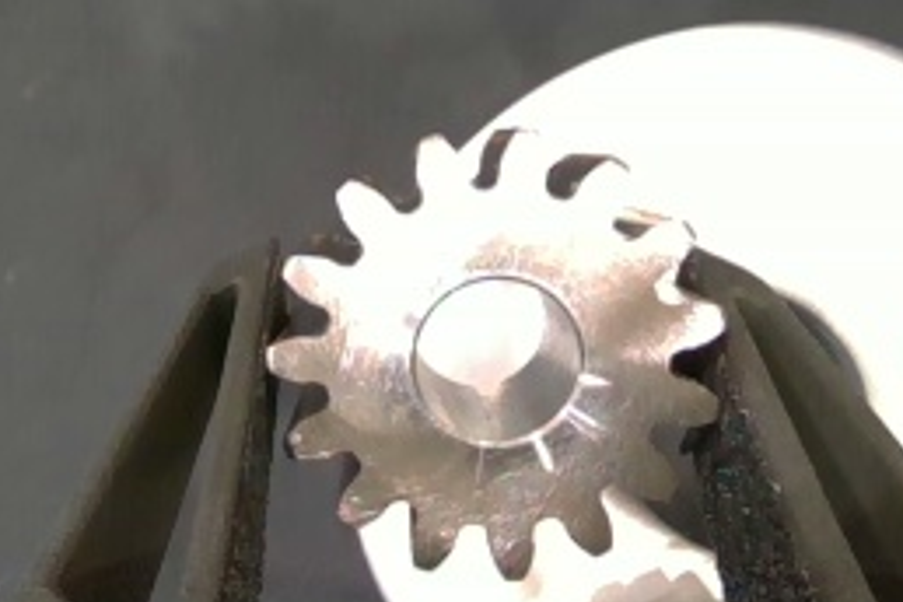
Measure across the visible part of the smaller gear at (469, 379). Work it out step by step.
Physical span ≈ 3.9 cm
Edge pixels: (344, 520), (625, 207)
Span in pixels = sqrt((625 - 344)^2 + (520 - 207)^2) = 421 px
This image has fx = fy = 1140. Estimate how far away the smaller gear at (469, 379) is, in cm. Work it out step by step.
Distance from the camera = focal length * physical span / span in pixels = 1140 * 3.9 / 421 = 10.6 cm
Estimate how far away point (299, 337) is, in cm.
10.7
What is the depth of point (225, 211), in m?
0.208
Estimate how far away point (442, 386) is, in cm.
10.6
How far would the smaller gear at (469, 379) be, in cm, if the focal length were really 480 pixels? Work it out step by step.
Distance from the camera = focal length * physical span / span in pixels = 480 * 3.9 / 421 = 4.4 cm
